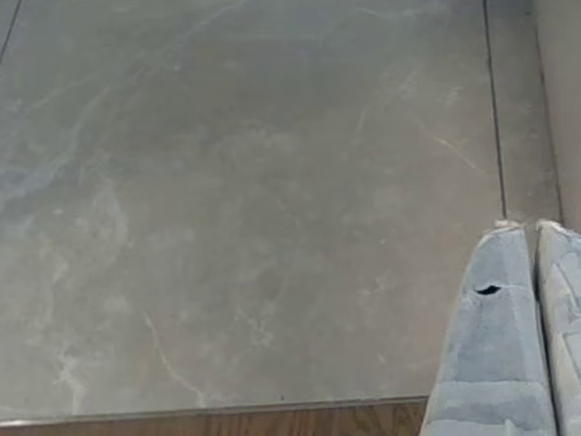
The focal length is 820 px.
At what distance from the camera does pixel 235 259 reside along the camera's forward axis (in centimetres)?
89.3

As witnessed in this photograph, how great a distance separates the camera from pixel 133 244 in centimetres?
93.0

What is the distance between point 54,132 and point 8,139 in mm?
54

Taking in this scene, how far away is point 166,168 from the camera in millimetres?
987

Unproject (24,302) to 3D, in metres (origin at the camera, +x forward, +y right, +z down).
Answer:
(0.910, -0.266, 0.090)

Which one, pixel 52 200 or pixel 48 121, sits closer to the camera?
pixel 52 200

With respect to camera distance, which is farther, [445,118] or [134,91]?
[134,91]

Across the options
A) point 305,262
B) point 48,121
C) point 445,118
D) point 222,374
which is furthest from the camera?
point 48,121

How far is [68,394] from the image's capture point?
83.5 cm

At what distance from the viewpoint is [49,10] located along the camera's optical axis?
1193 millimetres

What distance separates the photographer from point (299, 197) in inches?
36.47

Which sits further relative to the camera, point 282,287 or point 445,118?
point 445,118

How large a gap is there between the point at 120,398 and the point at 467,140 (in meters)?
0.458

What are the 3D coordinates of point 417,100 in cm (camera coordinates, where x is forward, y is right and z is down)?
(98.0, 15.0, -13.7)

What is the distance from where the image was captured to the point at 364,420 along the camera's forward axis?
2.475 ft

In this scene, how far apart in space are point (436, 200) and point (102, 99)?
436 millimetres

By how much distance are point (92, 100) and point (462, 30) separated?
18.05 inches

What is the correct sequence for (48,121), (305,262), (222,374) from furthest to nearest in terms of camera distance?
(48,121), (305,262), (222,374)

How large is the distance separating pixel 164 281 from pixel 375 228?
225 millimetres

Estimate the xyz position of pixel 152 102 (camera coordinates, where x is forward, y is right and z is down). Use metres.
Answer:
(1.056, -0.159, -0.134)

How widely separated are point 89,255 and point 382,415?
0.369 metres

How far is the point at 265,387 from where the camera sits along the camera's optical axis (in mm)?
795

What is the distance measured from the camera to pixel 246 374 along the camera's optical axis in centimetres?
80.9
